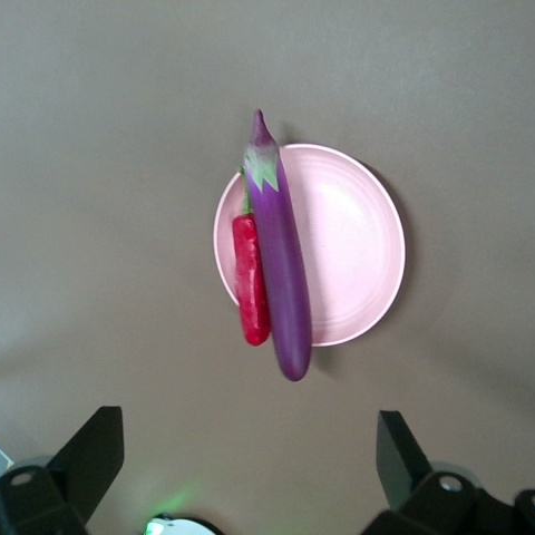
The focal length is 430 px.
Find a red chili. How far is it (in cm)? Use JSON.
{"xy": [250, 292], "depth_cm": 43.6}
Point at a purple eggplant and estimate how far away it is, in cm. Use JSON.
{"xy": [282, 261], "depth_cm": 39.3}
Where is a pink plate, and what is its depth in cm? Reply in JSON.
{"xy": [349, 227], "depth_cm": 41.2}
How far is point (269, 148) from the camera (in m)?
0.375
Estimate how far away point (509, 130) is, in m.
0.340
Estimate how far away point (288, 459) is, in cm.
51.6
